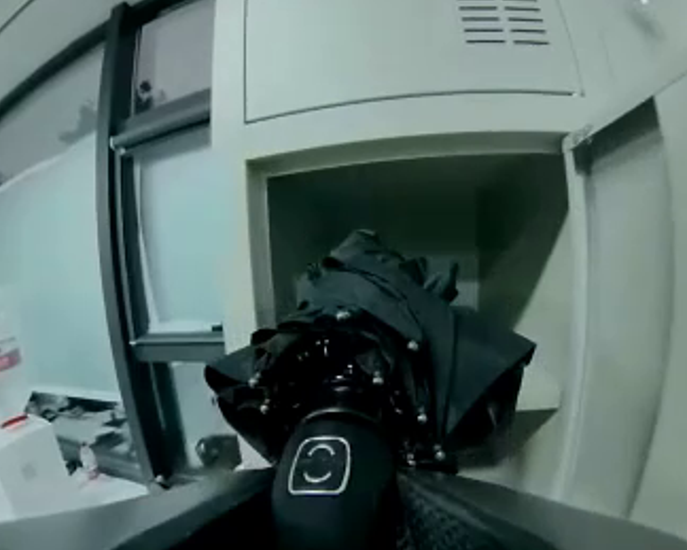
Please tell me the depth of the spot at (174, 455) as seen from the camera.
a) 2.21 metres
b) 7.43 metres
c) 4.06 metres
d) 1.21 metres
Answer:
d) 1.21 metres
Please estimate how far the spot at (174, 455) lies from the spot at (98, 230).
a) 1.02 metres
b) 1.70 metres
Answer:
a) 1.02 metres
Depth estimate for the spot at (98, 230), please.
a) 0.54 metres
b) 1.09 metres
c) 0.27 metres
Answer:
b) 1.09 metres
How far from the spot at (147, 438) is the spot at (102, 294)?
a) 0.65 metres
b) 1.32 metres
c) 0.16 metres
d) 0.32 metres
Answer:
a) 0.65 metres
